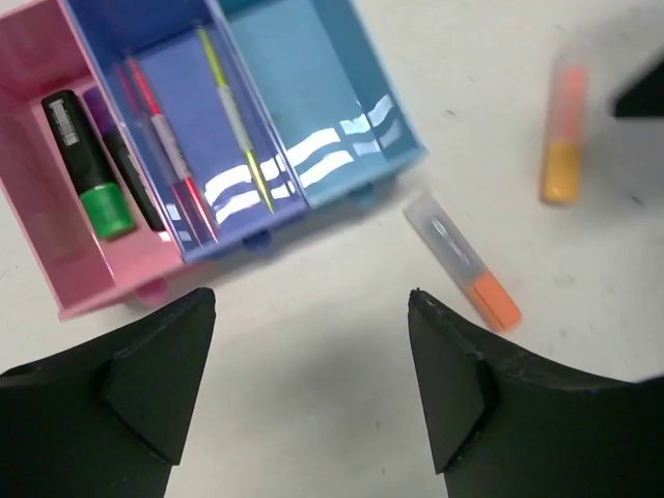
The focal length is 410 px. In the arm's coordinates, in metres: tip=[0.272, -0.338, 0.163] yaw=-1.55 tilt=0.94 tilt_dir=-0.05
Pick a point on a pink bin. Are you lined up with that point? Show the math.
Pink bin: pixel (90, 274)
Spot straight below the gripper: (300, 286)
Error right in the image ≈ -0.136 m
Error up in the image ≈ 0.009 m
Image right, in the arm's axes = (cos(yaw), sin(yaw)) = (cos(-1.55), sin(-1.55)) = (0.021, -1.000)
Image up, in the arm's axes = (-sin(yaw), cos(yaw)) = (1.000, 0.021)
Move = error right × image right + error up × image up = -0.136 × (0.021, -1.000) + 0.009 × (1.000, 0.021) = (0.006, 0.136) m
Goal = tip + move = (0.272, -0.338) + (0.006, 0.136) = (0.278, -0.202) m
Distance to move = √(0.006² + 0.136²) = 0.136 m
Lined up (within 0.02 m)? 0.136 ≥ 0.02, so no
